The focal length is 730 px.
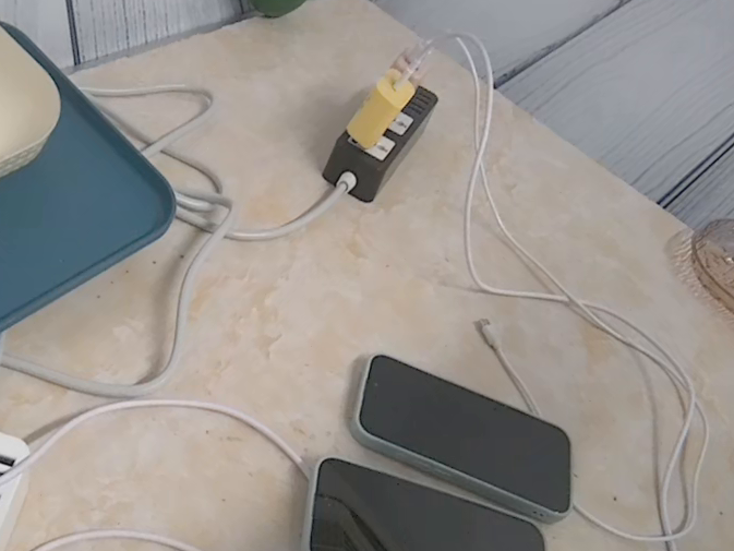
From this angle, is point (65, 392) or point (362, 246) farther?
point (362, 246)

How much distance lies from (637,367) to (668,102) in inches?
12.90

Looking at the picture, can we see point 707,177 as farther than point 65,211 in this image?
Yes

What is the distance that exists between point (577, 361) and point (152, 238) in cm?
32.8

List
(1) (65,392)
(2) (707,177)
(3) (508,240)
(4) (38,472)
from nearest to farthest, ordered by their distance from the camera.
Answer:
(4) (38,472)
(1) (65,392)
(3) (508,240)
(2) (707,177)

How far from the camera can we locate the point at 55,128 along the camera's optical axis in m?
0.50

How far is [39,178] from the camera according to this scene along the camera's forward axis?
1.535 feet

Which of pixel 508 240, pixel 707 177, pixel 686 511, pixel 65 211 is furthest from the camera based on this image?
pixel 707 177

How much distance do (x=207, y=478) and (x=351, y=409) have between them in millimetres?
113

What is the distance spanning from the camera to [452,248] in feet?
2.10

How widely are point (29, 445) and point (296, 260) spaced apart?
24.8 cm

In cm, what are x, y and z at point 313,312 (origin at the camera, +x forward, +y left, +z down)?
(52.3, 3.9, 2.6)

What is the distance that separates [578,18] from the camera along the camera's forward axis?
0.87 metres

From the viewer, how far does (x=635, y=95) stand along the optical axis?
86.9cm

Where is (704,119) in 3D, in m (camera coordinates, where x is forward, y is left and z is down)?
(0.853, -0.303, -0.127)

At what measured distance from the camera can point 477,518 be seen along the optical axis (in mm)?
444

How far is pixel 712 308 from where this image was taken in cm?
72.6

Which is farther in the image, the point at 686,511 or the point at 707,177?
the point at 707,177

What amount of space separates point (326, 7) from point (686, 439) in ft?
1.73

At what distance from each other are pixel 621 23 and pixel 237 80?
0.39 meters

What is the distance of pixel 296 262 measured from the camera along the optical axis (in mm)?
551

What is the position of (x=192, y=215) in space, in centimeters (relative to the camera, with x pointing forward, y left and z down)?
(53.7, 12.7, -4.0)

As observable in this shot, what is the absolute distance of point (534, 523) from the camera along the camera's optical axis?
0.46 metres
